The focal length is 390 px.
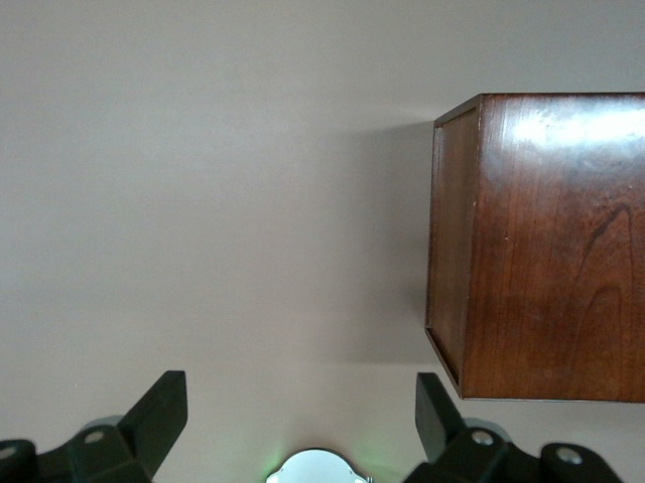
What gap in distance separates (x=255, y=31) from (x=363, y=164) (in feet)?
0.852

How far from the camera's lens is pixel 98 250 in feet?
2.175

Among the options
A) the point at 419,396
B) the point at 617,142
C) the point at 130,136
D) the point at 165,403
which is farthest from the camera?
the point at 130,136

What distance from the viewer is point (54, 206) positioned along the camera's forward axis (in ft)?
2.141

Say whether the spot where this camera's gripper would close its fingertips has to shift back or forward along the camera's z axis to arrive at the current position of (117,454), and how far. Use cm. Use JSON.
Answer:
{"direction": "back", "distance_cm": 5.6}

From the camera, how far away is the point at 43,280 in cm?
67.7

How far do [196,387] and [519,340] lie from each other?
1.787 ft

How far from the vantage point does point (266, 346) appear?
68.1cm

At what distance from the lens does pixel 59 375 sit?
2.325 feet

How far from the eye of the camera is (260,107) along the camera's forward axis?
2.001 ft

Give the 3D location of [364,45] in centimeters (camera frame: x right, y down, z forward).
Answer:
(5.8, -30.3, 58.7)

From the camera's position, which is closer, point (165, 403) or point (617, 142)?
point (165, 403)

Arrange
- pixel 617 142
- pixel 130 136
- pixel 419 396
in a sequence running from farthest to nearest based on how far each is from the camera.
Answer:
pixel 130 136, pixel 617 142, pixel 419 396

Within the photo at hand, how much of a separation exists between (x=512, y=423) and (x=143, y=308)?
26.69 inches

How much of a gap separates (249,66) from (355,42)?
0.166m

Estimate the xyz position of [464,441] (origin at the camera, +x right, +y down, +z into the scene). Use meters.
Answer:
(0.037, 0.053, 0.105)

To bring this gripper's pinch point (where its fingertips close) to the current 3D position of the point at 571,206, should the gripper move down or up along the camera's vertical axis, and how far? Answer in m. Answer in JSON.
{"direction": "up", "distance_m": 0.104}

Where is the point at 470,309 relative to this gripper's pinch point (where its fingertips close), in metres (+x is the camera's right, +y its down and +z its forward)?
(0.172, 0.009, 0.272)

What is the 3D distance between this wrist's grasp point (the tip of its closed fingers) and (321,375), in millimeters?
548

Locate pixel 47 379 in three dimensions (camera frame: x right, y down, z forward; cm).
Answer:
(-51.0, 24.7, 71.1)

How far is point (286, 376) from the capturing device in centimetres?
69.0

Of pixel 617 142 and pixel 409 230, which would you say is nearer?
pixel 617 142

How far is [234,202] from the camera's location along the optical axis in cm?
63.9

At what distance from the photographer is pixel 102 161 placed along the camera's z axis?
0.636 metres

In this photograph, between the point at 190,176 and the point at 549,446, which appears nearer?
the point at 549,446

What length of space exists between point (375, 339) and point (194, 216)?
1.211ft

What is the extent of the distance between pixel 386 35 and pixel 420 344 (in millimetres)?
498
